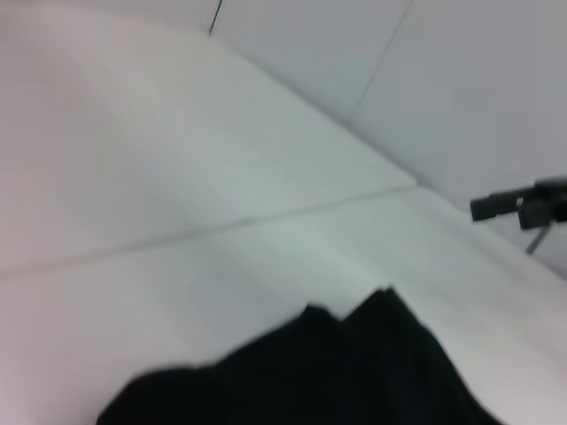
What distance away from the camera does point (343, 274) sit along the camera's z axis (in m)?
0.538

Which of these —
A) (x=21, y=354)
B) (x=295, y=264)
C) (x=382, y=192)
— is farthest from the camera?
(x=382, y=192)

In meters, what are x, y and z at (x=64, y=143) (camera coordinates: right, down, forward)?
(-0.198, -0.067, 0.506)

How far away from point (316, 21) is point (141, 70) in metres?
0.416

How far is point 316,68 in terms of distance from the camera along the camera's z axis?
103.0 cm

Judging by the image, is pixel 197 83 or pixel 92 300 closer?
pixel 92 300

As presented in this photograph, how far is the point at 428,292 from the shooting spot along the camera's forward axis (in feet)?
1.924

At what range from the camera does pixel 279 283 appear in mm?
480

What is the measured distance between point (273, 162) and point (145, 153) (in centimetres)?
18.1

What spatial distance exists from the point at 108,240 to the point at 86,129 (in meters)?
0.167

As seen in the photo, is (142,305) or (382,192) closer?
(142,305)

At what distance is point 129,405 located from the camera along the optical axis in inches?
12.09

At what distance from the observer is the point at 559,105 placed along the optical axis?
0.795 m

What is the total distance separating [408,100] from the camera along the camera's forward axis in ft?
3.059

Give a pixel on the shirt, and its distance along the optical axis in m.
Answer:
(355, 372), 0.410 m

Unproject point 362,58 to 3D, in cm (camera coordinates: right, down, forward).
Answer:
(15.2, -28.1, 96.8)

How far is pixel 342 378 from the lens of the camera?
400 millimetres

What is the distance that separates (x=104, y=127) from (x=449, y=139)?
1.891 ft
